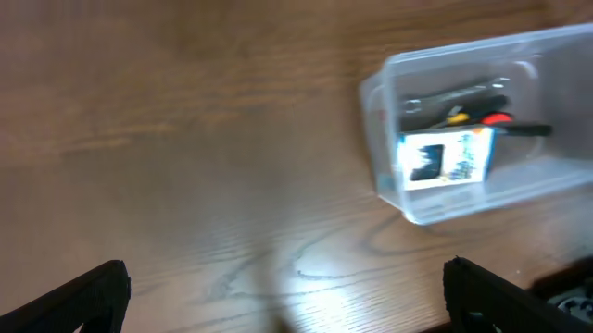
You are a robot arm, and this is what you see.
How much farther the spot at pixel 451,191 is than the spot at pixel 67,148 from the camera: 0.063 m.
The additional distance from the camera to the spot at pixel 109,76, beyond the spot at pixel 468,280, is 0.275 m.
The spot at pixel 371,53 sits 0.405 m from the camera.
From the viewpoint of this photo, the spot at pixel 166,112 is 0.366 m away.
